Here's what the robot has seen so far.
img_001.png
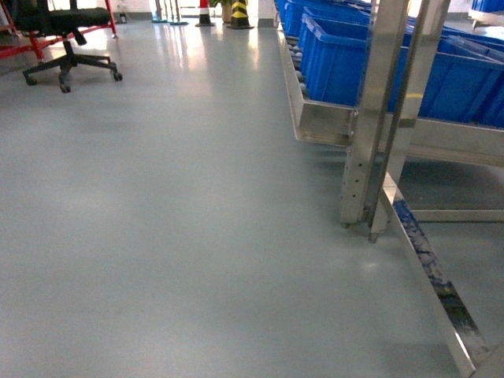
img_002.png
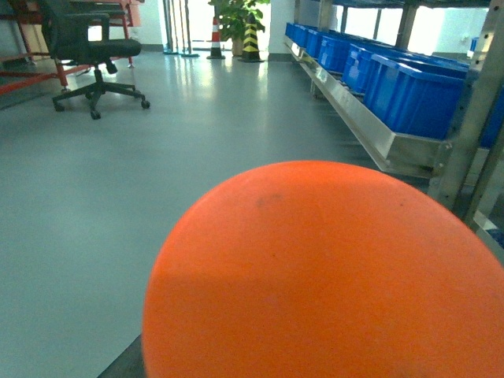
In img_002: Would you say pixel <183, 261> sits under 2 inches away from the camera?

No.

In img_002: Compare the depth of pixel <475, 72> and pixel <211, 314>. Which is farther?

Pixel <475, 72>.

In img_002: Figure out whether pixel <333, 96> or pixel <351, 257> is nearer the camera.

Pixel <351, 257>.

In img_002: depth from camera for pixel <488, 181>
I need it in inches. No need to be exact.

30 inches.

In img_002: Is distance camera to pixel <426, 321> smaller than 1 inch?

No.

